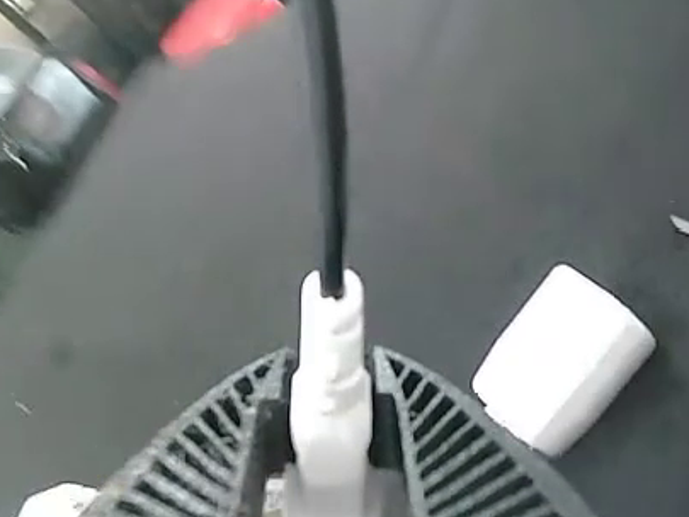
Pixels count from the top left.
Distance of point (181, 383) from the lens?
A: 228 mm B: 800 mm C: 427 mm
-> C
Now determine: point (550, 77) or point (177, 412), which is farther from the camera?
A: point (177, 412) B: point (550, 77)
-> A
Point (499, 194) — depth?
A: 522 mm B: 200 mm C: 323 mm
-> C
